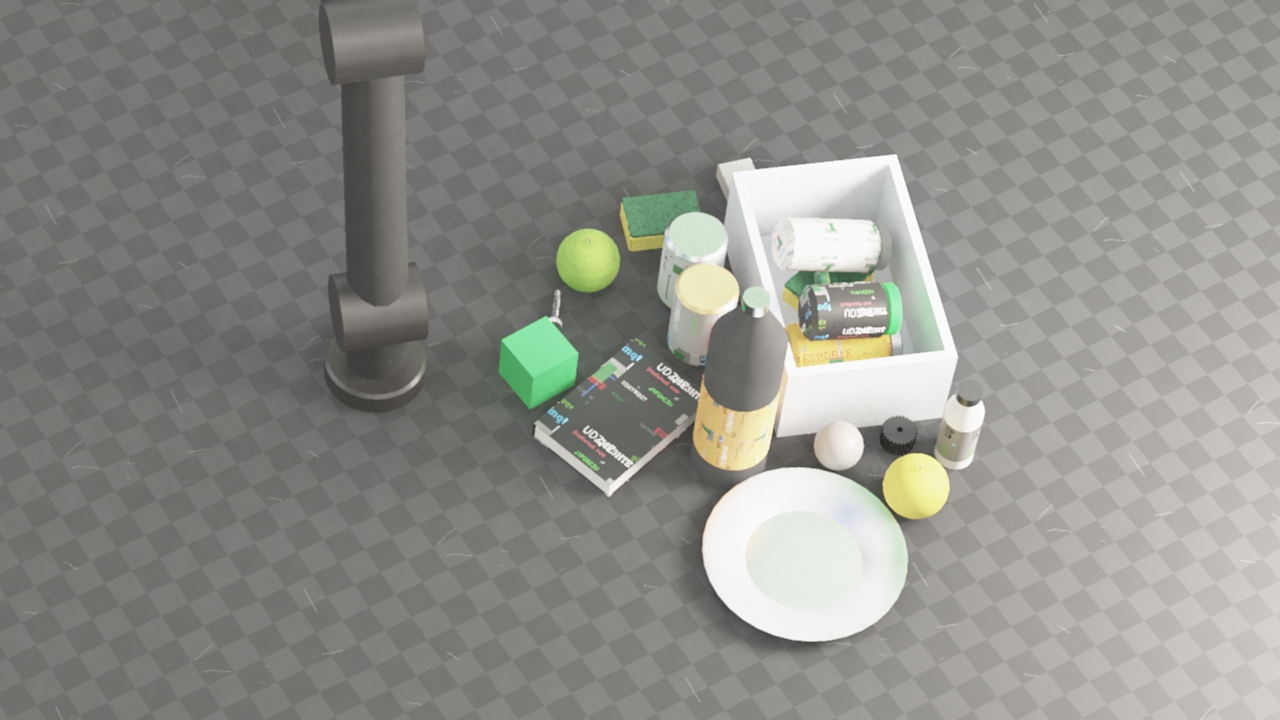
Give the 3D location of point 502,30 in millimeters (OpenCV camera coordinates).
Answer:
(-171, -411, 4936)

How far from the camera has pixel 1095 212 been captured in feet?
15.898

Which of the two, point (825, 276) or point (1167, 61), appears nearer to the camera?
point (825, 276)

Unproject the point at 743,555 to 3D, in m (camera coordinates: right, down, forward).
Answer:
(0.118, 0.222, 4.502)

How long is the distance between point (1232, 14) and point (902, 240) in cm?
65.0

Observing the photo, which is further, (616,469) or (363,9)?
(616,469)

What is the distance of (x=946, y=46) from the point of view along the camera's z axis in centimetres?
498.3

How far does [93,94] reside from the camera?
4821 mm

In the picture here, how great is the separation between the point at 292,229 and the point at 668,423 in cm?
52.5

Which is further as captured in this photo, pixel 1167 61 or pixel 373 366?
pixel 1167 61

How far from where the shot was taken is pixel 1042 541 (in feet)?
14.941

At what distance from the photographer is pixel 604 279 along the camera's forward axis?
4670 mm

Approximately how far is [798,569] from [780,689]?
0.159m

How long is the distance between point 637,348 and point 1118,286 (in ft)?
1.981

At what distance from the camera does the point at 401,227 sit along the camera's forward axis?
4410mm

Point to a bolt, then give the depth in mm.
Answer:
(556,310), 4672 mm

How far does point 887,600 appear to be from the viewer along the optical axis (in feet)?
14.660

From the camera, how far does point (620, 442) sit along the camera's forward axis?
4554 mm
